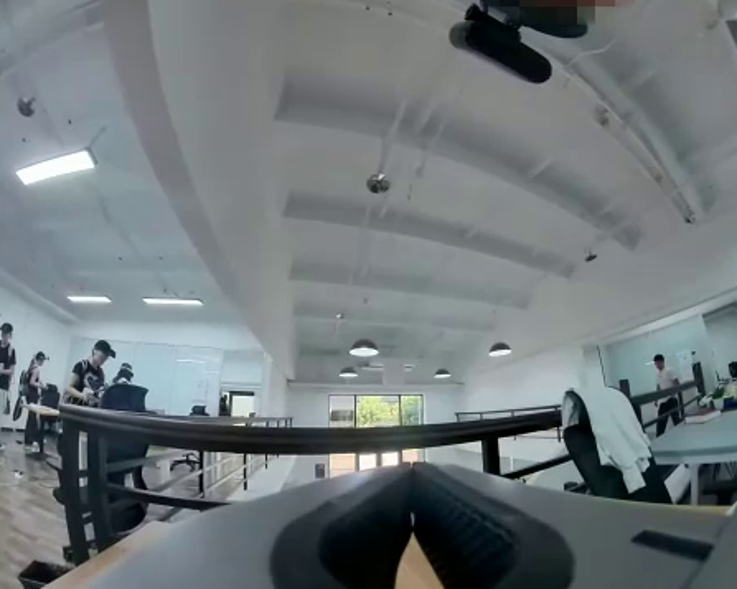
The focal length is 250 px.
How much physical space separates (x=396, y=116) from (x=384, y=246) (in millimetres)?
2148

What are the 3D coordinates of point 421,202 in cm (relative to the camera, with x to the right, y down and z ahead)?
(64.2, -118.8, 308.7)

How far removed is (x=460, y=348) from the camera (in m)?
5.621

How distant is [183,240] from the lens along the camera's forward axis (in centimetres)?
319.0

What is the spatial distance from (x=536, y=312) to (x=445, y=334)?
2139 millimetres

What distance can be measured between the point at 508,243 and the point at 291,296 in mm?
3969

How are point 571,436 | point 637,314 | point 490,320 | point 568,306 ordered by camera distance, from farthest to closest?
point 490,320 → point 568,306 → point 637,314 → point 571,436

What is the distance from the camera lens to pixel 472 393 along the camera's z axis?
5.021m

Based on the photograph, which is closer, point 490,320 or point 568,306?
point 568,306

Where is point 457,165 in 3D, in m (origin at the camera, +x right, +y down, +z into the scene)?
(0.926, -1.441, 2.531)

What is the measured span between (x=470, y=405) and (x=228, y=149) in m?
5.809

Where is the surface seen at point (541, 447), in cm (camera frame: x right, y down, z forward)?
(318.0, 278.9, 336.3)

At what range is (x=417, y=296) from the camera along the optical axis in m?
4.701

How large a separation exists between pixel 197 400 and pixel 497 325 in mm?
6374

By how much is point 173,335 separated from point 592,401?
228.18 inches

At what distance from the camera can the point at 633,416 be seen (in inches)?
21.98

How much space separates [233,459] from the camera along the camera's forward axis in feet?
7.565

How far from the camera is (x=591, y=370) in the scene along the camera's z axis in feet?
13.546

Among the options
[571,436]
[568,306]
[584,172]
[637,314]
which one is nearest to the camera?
[571,436]

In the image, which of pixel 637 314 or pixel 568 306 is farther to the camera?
pixel 568 306

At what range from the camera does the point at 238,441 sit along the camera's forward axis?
0.608 meters

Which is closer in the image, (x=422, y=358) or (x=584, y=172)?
(x=584, y=172)

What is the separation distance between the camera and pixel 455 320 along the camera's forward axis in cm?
527.3
